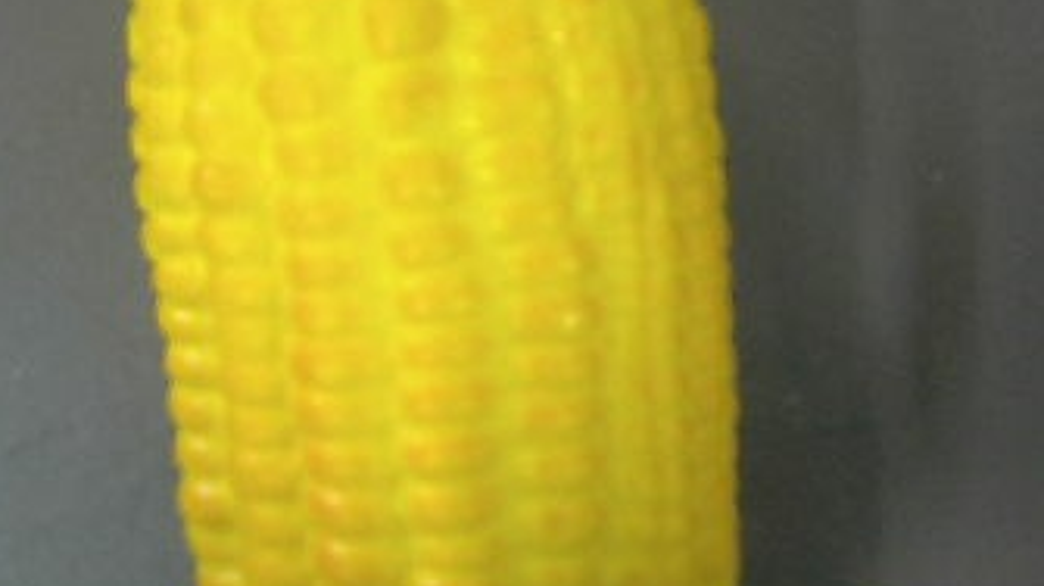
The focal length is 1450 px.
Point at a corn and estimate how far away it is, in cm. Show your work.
Pixel: (431, 182)
Edge pixels: (165, 364), (727, 314)
Span in the image = √((727 − 165)² + (364 − 314)²) = 564 px
Physical span ≈ 4.6 cm
Distance = focal length × physical span / span in the image = 1450 × 4.6 / 564 = 11.8 cm
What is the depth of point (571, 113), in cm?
11.1
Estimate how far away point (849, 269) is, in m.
0.162
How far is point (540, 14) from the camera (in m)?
0.111
